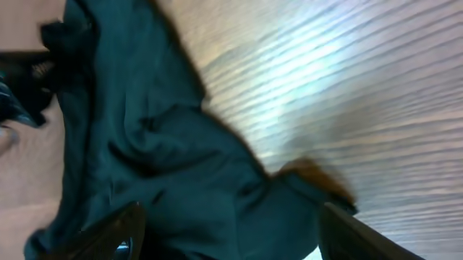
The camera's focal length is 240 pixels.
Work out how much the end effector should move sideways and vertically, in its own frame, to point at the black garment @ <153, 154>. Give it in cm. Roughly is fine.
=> 10 to the left, 8 down
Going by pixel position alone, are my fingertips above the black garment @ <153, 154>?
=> no
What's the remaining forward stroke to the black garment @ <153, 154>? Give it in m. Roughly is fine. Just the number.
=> 0.18
